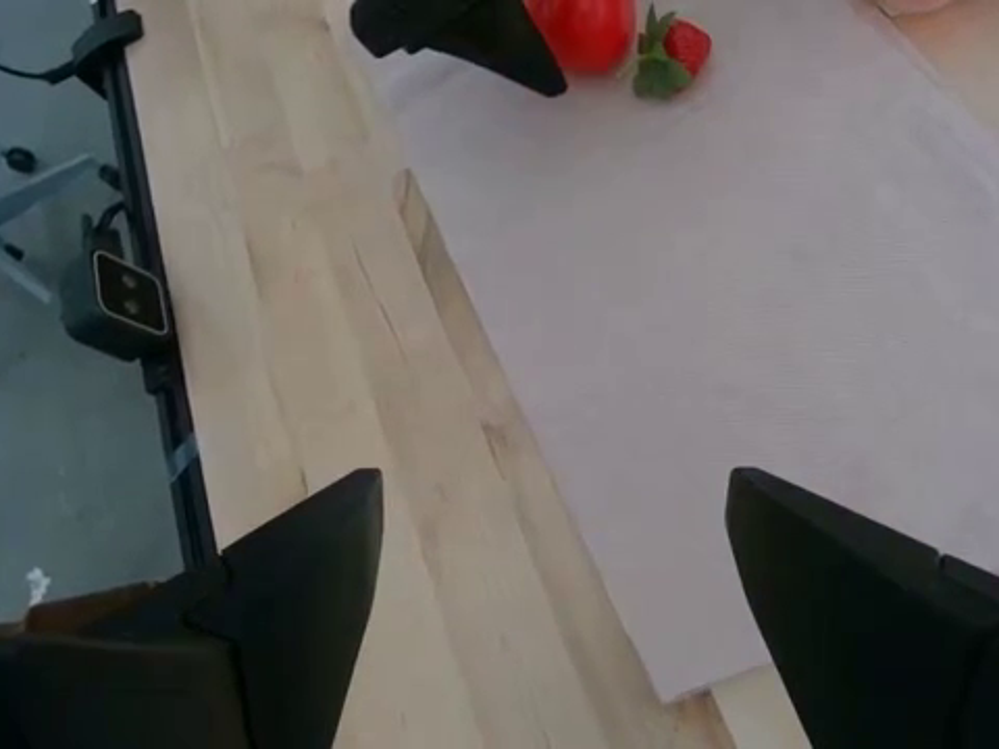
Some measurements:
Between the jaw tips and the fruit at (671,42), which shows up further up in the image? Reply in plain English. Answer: The fruit at (671,42) is further up in the image.
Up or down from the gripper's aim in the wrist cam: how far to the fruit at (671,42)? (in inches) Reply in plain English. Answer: Estimate: 3.7 inches up.
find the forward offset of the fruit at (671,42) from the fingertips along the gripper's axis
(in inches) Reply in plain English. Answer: I'd say 10.0 inches.
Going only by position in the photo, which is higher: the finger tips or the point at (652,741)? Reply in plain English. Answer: The finger tips are higher in the photo.
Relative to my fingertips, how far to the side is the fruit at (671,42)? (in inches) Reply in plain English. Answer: My estimate is 2.7 inches right.
